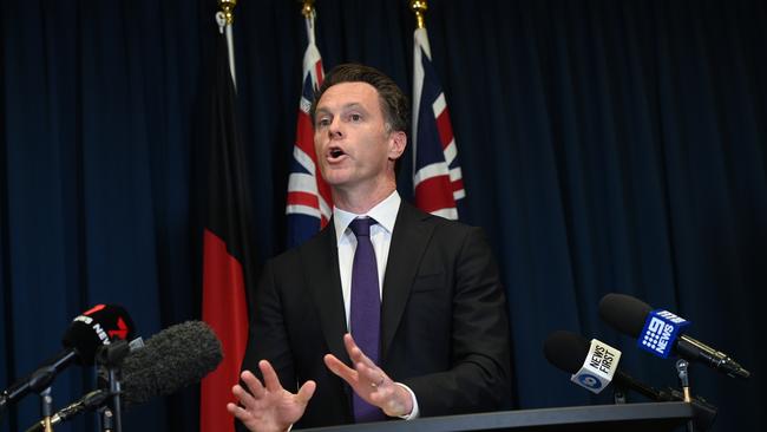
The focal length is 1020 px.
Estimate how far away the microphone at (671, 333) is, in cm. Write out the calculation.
Edges: (600, 301), (750, 376)
Actual span parallel to the image plane ≈ 37.9 cm
Apparent span = √((750 - 600)² + (376 - 301)²) = 168 px
Distance = focal length · actual span / apparent span = 1020 · 37.9 / 168 = 230.1 cm
